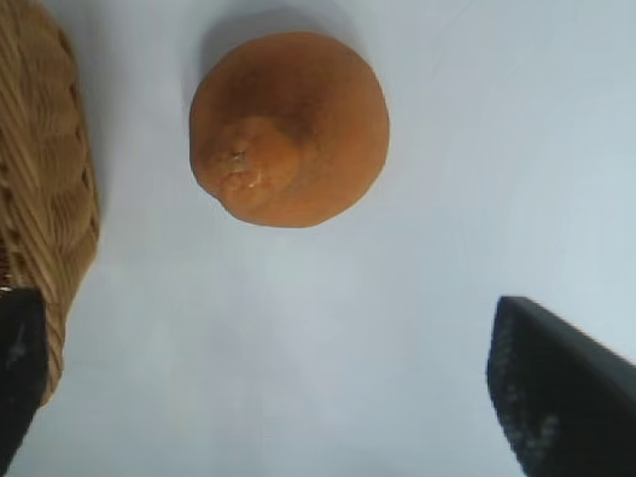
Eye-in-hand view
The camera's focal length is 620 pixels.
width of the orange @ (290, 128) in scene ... 8.4 centimeters
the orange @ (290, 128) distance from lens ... 22.2 centimeters
